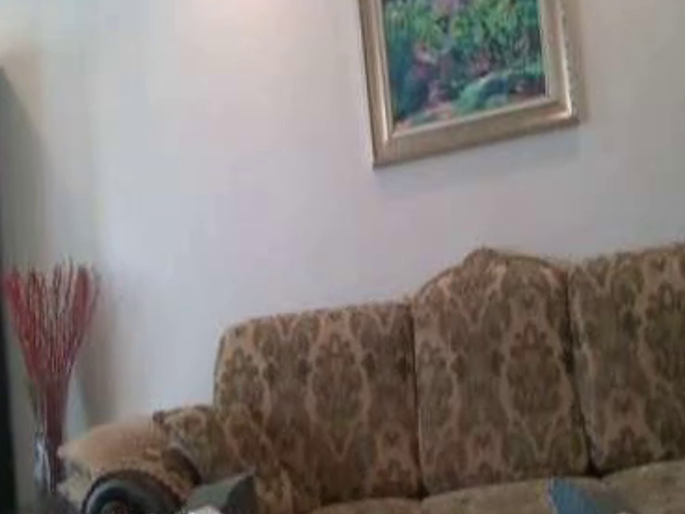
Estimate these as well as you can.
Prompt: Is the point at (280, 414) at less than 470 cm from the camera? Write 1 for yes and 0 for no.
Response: 1

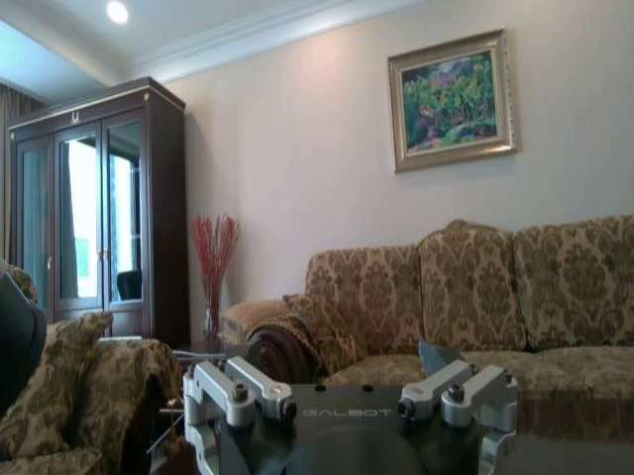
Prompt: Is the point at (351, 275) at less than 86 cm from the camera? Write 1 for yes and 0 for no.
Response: 0

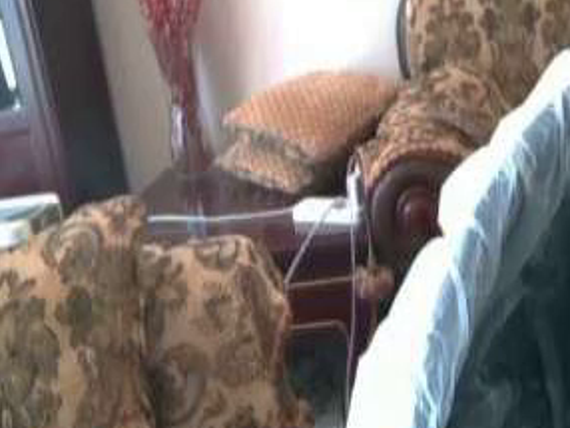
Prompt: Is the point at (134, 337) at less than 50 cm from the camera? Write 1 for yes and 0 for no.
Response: 0

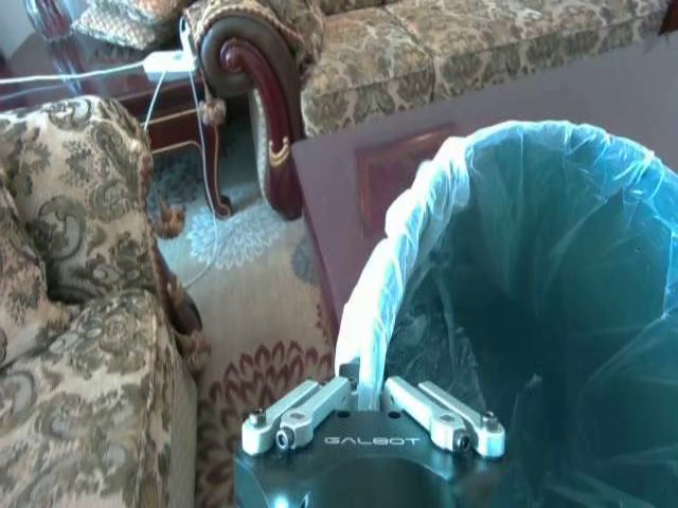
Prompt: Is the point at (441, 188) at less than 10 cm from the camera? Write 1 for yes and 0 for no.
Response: 0

